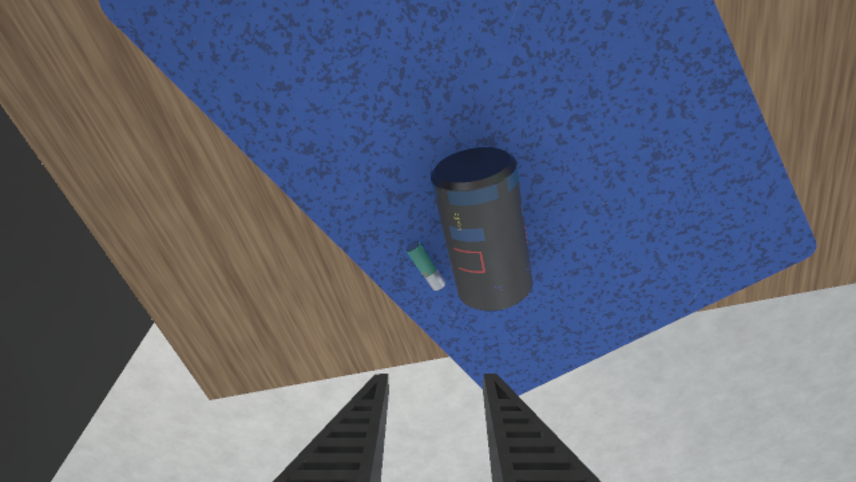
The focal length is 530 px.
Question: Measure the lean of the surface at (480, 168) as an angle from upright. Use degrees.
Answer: About 0 deg

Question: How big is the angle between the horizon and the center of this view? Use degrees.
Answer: About 57 deg

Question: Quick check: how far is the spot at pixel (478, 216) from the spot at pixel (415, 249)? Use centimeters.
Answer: About 9.6 cm

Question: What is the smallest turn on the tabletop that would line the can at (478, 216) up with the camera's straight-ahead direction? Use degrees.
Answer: About 12 deg

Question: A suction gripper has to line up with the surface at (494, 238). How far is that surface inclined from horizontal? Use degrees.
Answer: About 11 deg

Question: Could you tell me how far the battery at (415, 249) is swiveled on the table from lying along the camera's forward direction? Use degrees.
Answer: About 29 deg

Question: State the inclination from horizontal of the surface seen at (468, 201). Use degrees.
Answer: About 12 deg

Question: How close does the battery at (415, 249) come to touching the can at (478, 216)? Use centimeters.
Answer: About 1.9 cm

